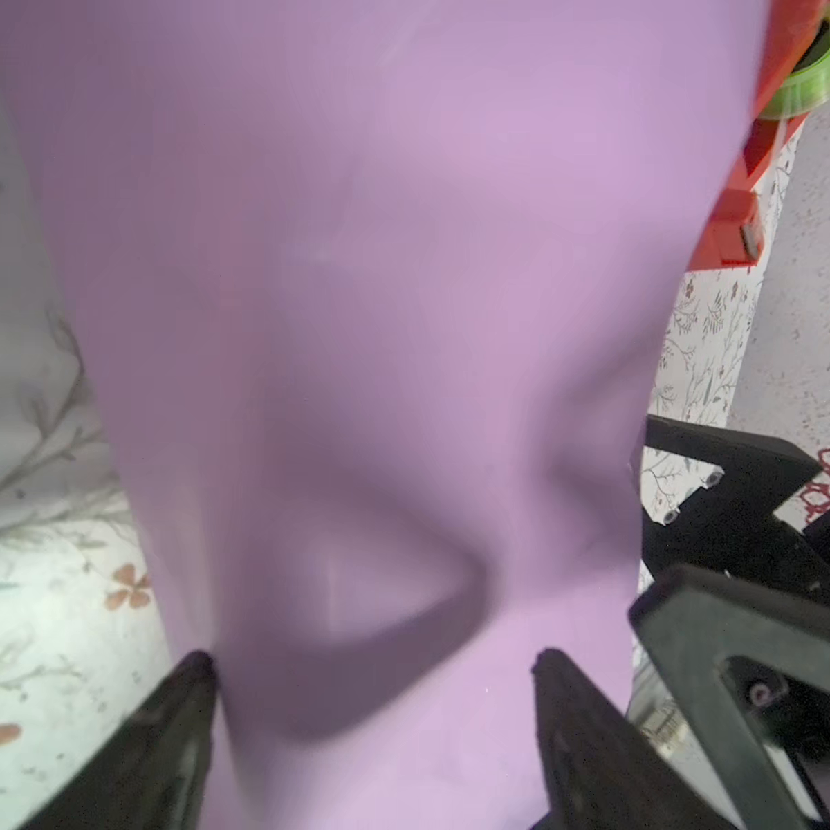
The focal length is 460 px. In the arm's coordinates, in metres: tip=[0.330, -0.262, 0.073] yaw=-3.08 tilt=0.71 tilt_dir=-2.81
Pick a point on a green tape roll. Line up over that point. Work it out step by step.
Green tape roll: at (827, 67)
Spot straight below the gripper: (228, 528)
Gap right in the picture ≈ 0.268 m
Gap up in the picture ≈ 0.157 m
Picture right, in the arm's axes = (cos(yaw), sin(yaw)) = (cos(-3.08), sin(-3.08)) = (-0.998, -0.062)
Picture up, in the arm's axes = (-sin(yaw), cos(yaw)) = (0.062, -0.998)
Move = gap right · picture right + gap up · picture up = 0.268 · (-0.998, -0.062) + 0.157 · (0.062, -0.998) = (-0.258, -0.173) m
New position = tip + move = (0.330, -0.262) + (-0.258, -0.173) = (0.072, -0.435) m
Length of the move = √((-0.258)² + (-0.173)²) = 0.311 m
Lined up already (within 0.02 m)? 0.311 ≥ 0.02, so no
